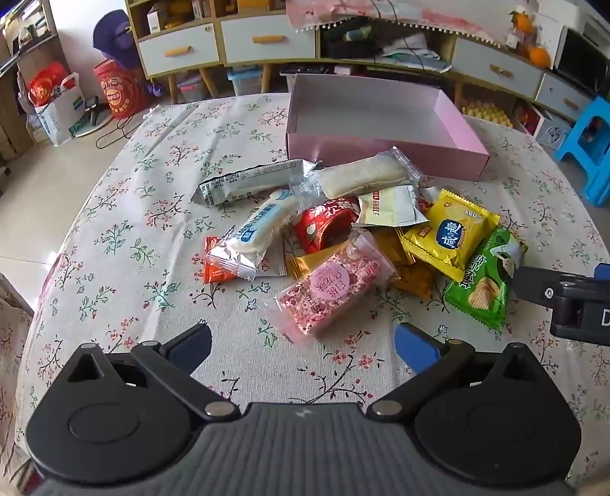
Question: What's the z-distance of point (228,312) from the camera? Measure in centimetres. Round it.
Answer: Approximately 23 cm.

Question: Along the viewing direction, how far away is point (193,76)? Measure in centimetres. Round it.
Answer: Maybe 102 cm.

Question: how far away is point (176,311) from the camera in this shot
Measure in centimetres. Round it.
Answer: Close to 23 cm.

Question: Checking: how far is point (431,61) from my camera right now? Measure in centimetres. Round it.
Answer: That's 82 cm.

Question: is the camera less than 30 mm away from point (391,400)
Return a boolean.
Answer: false

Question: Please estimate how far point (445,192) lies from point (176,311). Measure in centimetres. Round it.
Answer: My estimate is 27 cm.

